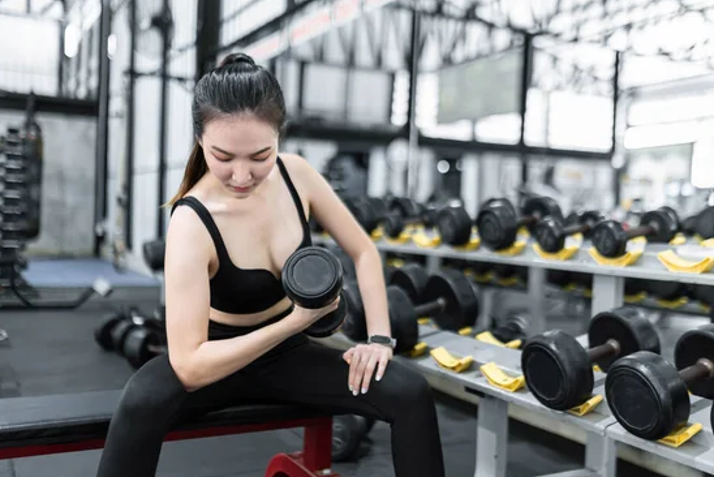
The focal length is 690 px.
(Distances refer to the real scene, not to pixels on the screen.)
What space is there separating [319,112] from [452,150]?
2.31m

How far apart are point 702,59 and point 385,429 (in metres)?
7.43

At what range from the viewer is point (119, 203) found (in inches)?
304

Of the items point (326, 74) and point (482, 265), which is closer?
point (482, 265)

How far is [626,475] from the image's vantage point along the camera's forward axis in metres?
2.08

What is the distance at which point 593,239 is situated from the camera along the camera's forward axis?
2.00 meters

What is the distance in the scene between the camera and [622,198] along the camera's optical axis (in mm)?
8594

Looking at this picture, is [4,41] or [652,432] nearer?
[652,432]

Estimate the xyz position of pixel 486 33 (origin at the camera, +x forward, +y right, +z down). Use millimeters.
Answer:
(9127, 1723, -2727)

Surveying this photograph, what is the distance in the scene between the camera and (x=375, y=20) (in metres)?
8.98

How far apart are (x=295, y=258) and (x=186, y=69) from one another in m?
6.49

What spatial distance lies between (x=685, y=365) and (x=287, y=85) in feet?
21.7

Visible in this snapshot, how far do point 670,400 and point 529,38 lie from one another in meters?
5.90

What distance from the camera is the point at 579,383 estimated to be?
138 centimetres

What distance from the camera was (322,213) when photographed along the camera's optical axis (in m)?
1.41

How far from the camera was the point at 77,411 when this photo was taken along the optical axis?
4.12 ft

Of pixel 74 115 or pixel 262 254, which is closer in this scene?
pixel 262 254

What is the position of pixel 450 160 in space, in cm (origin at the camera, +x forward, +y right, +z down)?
(614, 83, -69)

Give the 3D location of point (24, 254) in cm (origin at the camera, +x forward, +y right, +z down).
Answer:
(834, -401, 20)

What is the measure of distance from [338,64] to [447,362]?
25.0 ft

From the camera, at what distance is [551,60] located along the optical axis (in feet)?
32.6

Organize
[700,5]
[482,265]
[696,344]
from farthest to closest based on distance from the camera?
1. [700,5]
2. [482,265]
3. [696,344]

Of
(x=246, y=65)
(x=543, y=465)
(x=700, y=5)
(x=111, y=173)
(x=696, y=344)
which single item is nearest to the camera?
(x=246, y=65)
